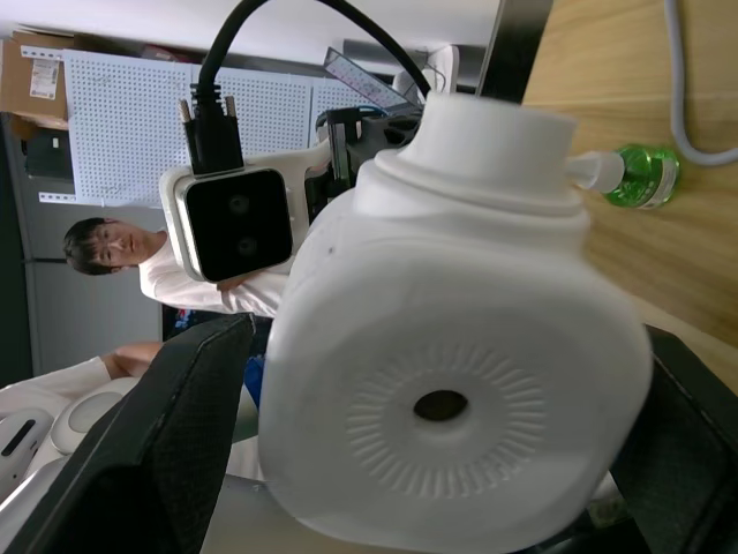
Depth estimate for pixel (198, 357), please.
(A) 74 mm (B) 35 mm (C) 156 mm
(A)
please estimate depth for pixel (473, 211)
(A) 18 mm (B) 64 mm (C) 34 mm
(B)
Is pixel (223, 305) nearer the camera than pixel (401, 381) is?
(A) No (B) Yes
(A)
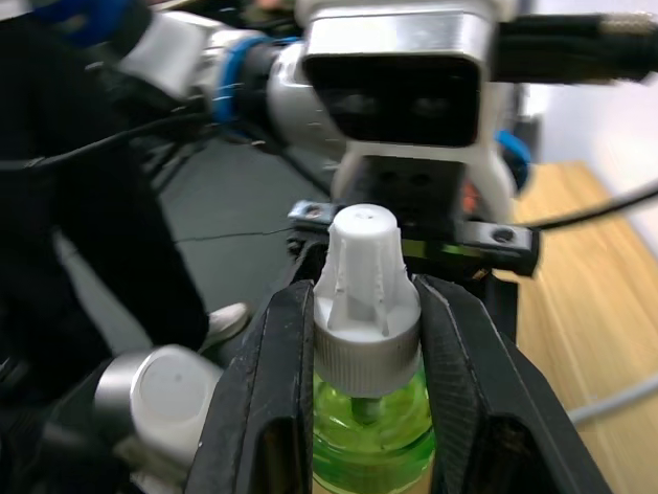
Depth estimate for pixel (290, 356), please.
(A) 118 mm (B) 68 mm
(B)
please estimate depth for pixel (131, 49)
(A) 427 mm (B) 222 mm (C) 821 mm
(B)
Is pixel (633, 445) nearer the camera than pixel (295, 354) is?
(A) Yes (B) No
(B)
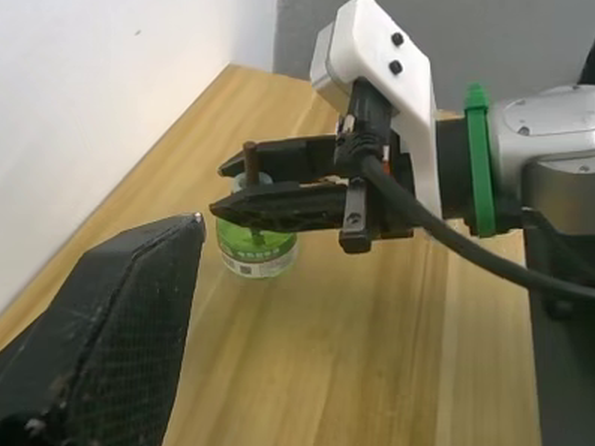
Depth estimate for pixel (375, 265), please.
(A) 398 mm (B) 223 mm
(A)
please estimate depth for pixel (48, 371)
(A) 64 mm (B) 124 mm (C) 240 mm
(A)
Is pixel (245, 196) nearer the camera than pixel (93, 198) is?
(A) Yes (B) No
(A)
